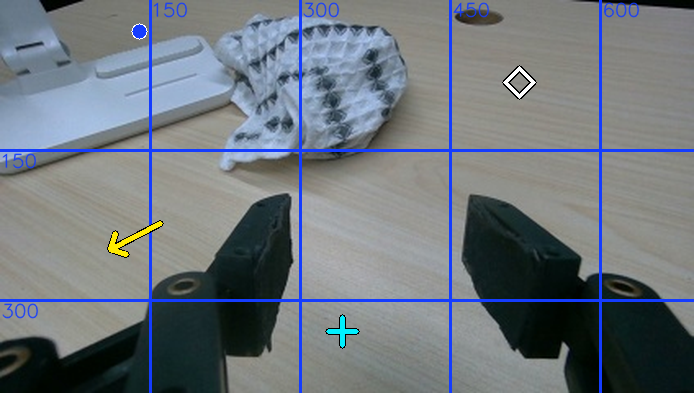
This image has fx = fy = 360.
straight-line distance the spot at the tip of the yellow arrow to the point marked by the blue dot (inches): 13.5
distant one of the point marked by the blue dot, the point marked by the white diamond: point marked by the blue dot
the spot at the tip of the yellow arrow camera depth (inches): 7.2
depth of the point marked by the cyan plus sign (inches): 5.7
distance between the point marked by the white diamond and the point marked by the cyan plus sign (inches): 9.4
